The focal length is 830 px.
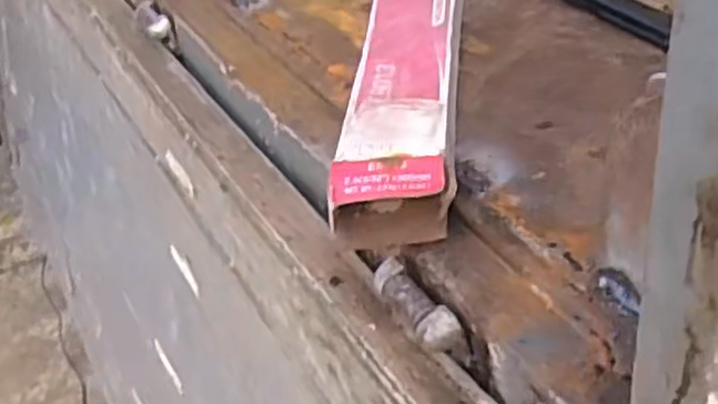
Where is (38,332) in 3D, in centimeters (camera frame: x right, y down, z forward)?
(-80.4, 32.8, 211.6)

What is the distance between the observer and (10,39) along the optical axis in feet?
5.46

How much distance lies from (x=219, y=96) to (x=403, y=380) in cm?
41.0

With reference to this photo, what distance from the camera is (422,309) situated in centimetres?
51.7

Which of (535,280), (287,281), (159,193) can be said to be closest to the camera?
(535,280)

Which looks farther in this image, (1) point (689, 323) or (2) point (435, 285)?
(2) point (435, 285)

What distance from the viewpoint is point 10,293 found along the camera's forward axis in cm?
223.7

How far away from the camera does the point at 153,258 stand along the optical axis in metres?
1.00

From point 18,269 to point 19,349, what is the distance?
0.28 m

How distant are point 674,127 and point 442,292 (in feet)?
0.89

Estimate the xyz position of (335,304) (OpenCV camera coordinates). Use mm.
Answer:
(-16, 71, 568)

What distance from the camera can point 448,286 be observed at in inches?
20.30

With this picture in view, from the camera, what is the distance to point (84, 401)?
6.343 ft

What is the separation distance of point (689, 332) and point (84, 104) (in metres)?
1.04

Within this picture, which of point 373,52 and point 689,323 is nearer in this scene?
point 689,323

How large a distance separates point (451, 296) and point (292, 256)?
0.15 metres

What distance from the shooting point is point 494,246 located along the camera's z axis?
0.52 meters

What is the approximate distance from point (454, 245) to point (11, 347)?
1.84 m

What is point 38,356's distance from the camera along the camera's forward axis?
2.05 meters

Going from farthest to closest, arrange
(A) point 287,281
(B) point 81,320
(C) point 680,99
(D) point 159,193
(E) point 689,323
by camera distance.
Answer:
(B) point 81,320
(D) point 159,193
(A) point 287,281
(E) point 689,323
(C) point 680,99

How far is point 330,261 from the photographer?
61.4cm

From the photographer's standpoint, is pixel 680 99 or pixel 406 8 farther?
pixel 406 8

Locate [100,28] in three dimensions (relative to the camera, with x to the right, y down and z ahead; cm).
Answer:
(-31.1, -20.9, 101.4)
